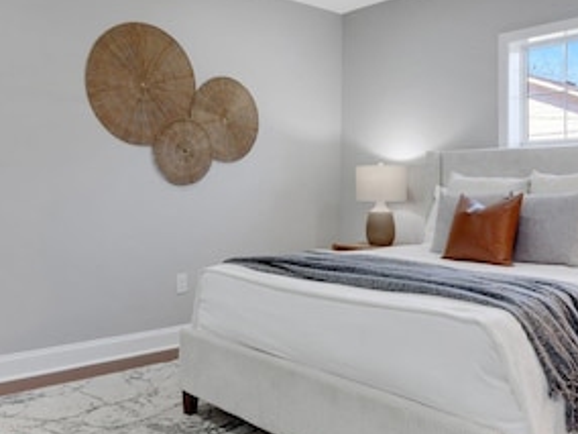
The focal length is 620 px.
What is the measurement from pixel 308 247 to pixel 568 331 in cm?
312

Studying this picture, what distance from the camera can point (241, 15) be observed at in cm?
449

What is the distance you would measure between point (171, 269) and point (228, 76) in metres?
1.44

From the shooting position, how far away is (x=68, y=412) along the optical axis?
9.83 ft

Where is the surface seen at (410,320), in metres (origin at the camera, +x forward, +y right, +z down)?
(2.03, 0.38, 0.33)

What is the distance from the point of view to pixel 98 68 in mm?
3747

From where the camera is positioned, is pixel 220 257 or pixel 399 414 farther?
pixel 220 257

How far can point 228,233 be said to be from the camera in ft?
14.8

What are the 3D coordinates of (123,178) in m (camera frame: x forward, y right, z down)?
(3.93, -1.07, -0.25)

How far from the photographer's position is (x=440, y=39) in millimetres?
4496

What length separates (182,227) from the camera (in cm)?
425

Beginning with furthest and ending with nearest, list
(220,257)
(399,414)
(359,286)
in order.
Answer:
(220,257) > (359,286) > (399,414)

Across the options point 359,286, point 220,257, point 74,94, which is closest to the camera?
point 359,286

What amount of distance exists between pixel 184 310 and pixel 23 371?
1.13 metres

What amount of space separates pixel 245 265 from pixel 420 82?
245 cm

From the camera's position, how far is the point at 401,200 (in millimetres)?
4663

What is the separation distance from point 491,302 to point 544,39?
262 centimetres

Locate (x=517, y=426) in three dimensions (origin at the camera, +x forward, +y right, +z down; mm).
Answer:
(1810, 634, 579)

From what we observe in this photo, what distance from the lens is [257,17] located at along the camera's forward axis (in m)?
4.61

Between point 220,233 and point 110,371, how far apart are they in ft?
4.15

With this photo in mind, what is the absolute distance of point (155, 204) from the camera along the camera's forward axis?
410cm

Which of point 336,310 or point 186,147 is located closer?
point 336,310

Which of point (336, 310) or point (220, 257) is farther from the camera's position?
point (220, 257)
